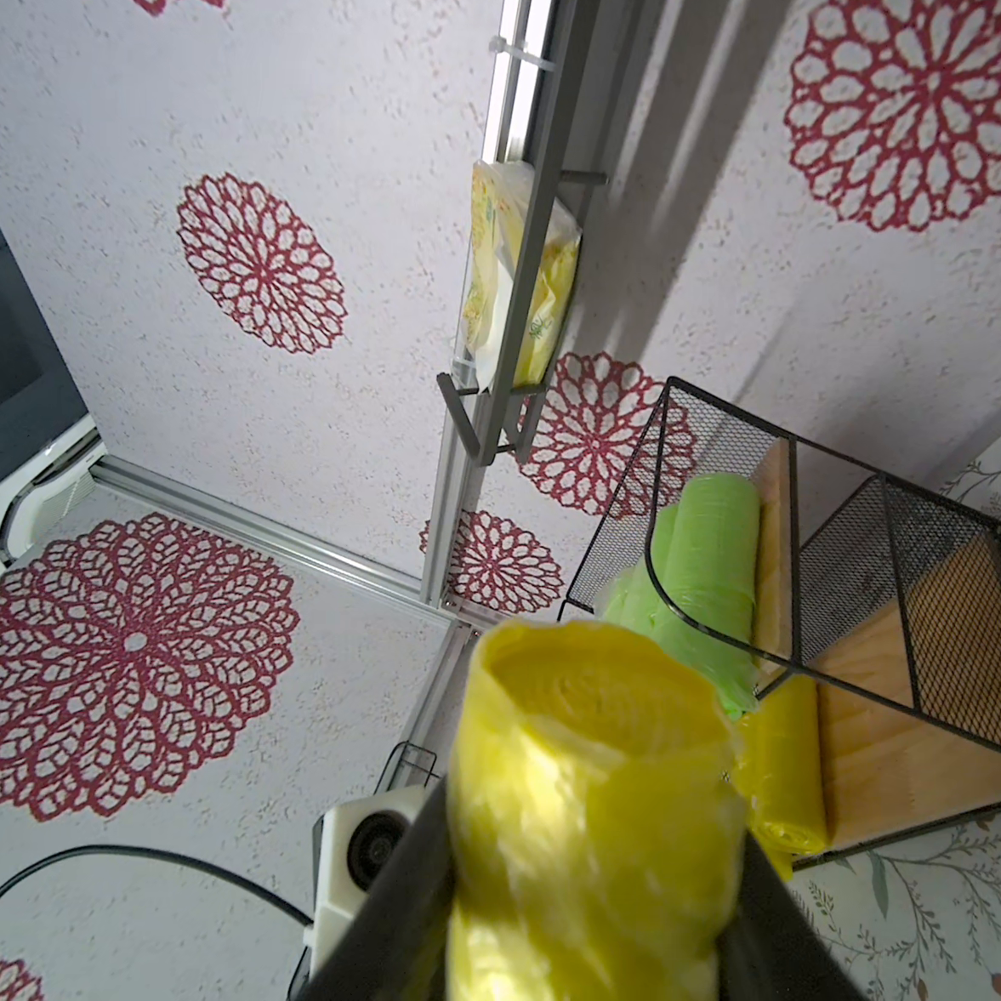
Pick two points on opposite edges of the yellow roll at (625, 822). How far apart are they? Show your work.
True span ≈ 3.9 cm
Opposite edges: (446, 803), (744, 836)
Span in the image = √((744 − 446)² + (836 − 803)²) = 300 px
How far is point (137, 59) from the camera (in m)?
0.456
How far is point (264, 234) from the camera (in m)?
0.535
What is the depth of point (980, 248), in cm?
40.7
